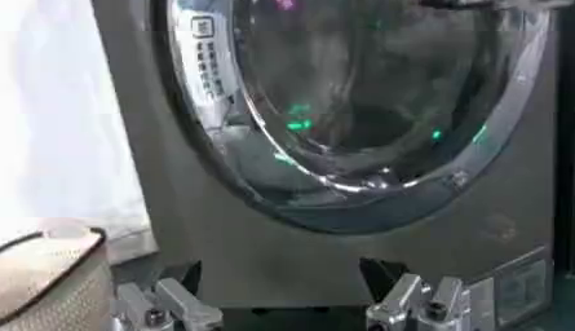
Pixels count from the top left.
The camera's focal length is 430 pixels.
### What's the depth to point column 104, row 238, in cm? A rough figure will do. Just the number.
90

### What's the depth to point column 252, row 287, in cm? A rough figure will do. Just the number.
62

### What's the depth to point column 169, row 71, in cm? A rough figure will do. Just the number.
51

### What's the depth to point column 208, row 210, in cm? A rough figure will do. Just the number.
57

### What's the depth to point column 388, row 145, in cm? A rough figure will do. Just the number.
66

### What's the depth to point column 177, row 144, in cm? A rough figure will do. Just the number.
54

